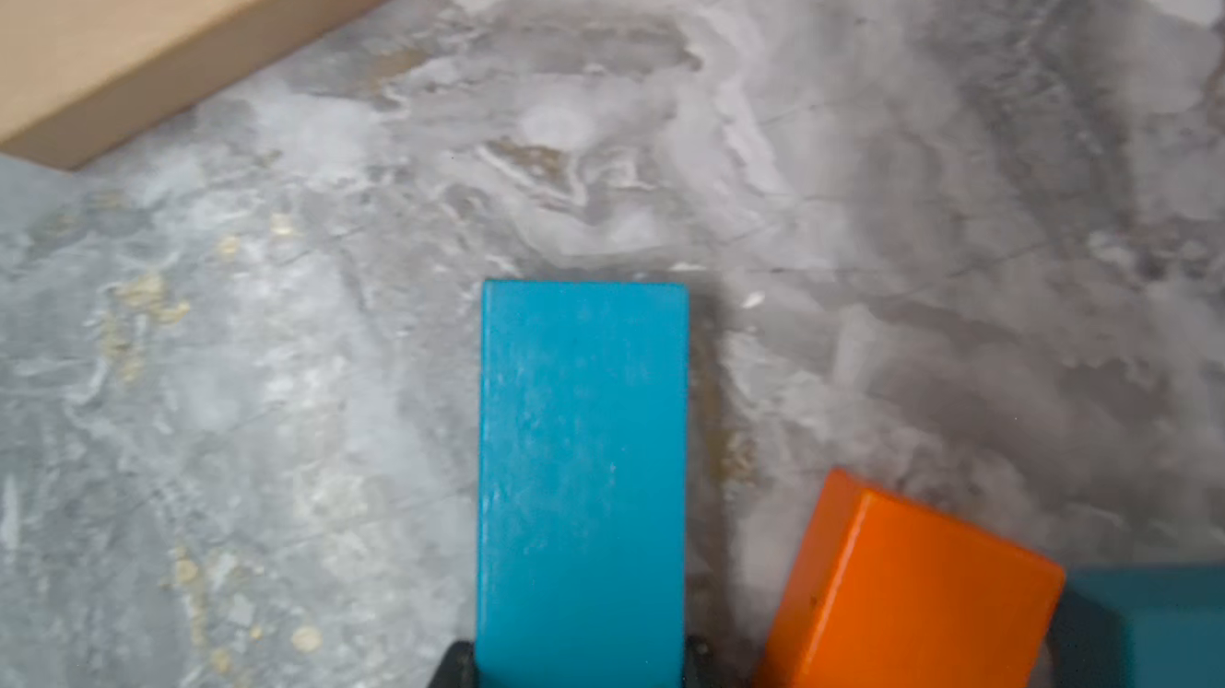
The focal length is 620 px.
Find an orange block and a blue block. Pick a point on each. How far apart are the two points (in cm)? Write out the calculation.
Orange block: at (909, 626), depth: about 8.2 cm
Blue block: at (583, 346), depth: about 8.3 cm
Gap in the image plane: about 5.6 cm
Depth gap = 8.3 - 8.2 = 0.1 cm
Distance = sqrt(gap in the image plane^2 + depth gap^2) = sqrt(5.6^2 + 0.1^2) = 5.6 cm
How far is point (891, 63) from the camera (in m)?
0.099
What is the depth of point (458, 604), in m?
0.100
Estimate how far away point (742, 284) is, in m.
0.100
